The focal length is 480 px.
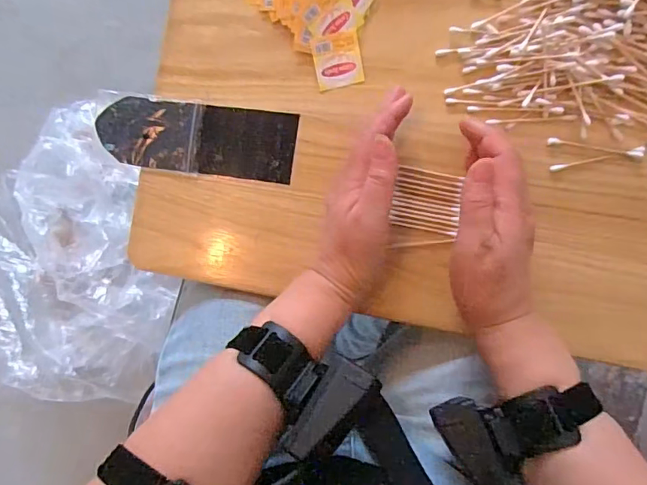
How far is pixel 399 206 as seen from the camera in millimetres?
402

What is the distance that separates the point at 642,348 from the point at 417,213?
0.209m

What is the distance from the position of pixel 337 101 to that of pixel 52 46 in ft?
2.498

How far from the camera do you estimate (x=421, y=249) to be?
1.336ft

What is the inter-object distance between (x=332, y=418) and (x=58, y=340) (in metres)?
0.691

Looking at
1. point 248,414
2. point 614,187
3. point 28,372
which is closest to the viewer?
point 248,414

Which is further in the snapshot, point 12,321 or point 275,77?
point 12,321

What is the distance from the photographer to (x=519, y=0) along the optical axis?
394 millimetres

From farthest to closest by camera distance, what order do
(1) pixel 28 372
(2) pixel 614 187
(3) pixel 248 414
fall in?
1. (1) pixel 28 372
2. (2) pixel 614 187
3. (3) pixel 248 414

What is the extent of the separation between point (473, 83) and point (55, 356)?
729 mm

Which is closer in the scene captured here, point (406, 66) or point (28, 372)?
point (406, 66)

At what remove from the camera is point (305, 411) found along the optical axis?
12.01 inches

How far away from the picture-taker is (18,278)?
0.787m

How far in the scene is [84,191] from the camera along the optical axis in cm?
83.0

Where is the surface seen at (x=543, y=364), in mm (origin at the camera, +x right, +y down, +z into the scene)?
(147, 82, 327)

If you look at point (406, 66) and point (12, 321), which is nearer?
point (406, 66)

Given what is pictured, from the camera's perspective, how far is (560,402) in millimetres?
308

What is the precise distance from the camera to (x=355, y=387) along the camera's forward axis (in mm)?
308

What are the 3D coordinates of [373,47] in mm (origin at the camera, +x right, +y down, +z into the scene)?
(41, -164, 402)

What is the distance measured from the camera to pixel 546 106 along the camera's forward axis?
0.389 m

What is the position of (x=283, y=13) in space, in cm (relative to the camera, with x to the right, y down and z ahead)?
(-3.4, -19.3, 39.9)

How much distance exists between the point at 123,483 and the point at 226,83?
316mm

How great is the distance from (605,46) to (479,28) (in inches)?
3.64
